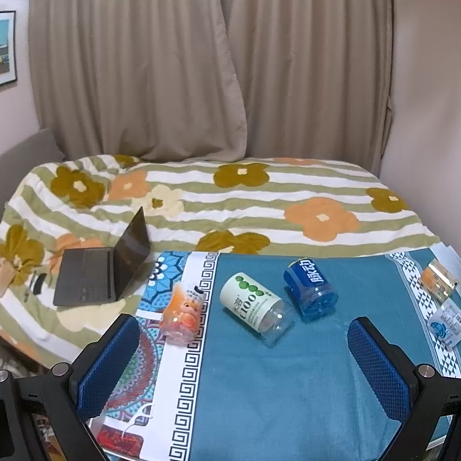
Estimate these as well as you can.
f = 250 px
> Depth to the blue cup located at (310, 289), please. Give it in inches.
Roughly 14.7 in from the viewpoint.
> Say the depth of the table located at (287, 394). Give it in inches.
11.9 in.
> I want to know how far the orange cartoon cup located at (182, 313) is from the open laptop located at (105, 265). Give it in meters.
Best guess: 0.582 m.
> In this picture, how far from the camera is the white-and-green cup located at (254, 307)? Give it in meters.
That's 0.353 m.
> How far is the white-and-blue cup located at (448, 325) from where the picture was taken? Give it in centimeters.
31.0 cm.
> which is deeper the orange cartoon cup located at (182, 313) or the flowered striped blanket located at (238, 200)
The flowered striped blanket, it's more distant.
